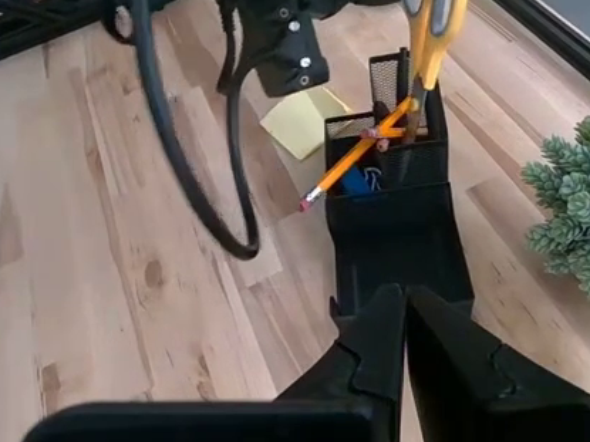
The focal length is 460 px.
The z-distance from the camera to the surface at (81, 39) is 66.9cm.
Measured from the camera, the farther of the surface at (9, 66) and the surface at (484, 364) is the surface at (9, 66).
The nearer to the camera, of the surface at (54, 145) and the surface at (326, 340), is the surface at (326, 340).
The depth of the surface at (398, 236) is 39.3cm.
